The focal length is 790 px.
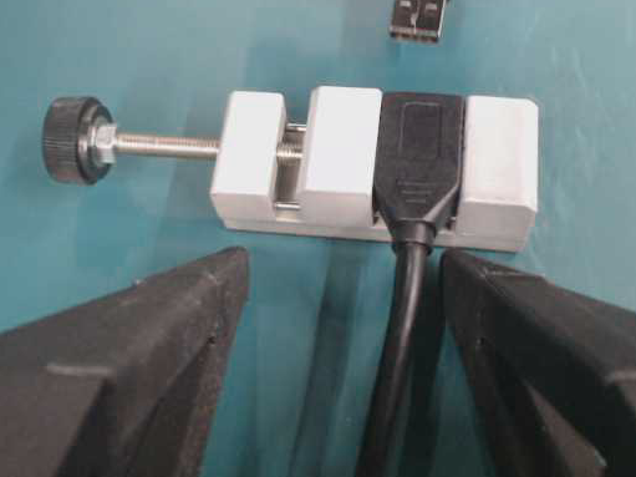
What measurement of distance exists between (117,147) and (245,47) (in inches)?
2.01

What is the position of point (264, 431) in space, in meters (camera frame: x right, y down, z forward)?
(-0.011, 0.040, 0.163)

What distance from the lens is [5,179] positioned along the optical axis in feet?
0.633

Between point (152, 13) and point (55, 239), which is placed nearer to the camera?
point (55, 239)

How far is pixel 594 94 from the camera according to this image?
0.636 feet

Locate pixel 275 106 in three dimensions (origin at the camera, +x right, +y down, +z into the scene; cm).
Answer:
(-0.9, -2.9, 17.2)

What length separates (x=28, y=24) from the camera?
21.3cm

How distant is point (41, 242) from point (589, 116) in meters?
0.134

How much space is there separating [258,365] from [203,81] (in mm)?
77

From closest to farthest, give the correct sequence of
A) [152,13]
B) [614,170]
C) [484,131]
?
[484,131] < [614,170] < [152,13]

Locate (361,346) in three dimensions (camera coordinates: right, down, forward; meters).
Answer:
(0.009, 0.023, 0.170)

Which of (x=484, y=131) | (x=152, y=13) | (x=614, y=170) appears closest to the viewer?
(x=484, y=131)

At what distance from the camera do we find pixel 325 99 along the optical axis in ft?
0.552

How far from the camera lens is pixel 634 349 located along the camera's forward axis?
88mm

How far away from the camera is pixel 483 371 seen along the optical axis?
14.0 centimetres

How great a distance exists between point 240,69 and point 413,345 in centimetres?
9.0

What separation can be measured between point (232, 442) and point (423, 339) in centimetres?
4.5

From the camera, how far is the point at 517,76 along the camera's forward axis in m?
0.197

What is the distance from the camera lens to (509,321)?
0.118 metres

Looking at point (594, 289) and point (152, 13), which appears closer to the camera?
point (594, 289)

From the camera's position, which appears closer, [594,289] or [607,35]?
[594,289]

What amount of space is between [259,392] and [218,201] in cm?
4.1

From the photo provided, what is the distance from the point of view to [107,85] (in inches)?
8.01
